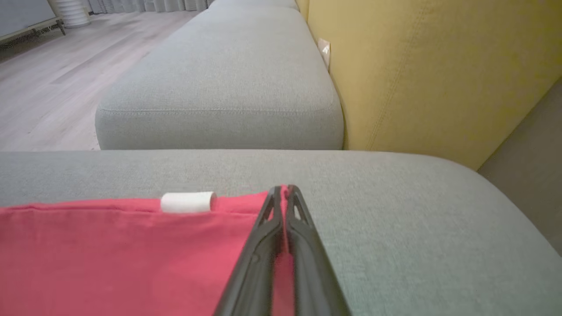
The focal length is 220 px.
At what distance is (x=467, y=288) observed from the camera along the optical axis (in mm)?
172

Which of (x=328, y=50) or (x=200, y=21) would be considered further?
(x=200, y=21)

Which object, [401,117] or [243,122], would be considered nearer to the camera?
[401,117]

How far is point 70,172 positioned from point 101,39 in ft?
8.291

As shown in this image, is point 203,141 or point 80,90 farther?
point 80,90

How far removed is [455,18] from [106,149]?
2.185 ft

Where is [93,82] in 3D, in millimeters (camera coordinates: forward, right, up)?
(1283, -1156, 574)

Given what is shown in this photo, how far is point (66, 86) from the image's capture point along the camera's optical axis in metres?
1.247

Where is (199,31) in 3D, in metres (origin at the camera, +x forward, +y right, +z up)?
(0.715, -0.275, 0.484)

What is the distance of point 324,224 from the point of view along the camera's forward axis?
20.6 cm

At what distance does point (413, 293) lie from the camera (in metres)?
0.166

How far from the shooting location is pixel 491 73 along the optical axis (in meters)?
0.317

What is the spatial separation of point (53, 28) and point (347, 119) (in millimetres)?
3290

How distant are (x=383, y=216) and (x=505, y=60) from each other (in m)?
0.322

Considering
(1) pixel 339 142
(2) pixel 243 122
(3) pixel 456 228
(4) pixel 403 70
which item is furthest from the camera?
(1) pixel 339 142

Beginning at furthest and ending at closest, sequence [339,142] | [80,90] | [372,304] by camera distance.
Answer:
[80,90] → [339,142] → [372,304]

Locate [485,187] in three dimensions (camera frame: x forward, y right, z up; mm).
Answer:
(276, 268, -15)

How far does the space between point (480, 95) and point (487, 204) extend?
0.210 meters

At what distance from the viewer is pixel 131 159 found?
10.82 inches

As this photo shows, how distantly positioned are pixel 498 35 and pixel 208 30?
2.512ft

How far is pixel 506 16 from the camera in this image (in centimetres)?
26.3

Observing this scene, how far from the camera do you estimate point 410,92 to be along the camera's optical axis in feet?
1.150

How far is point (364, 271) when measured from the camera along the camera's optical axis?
0.578 feet
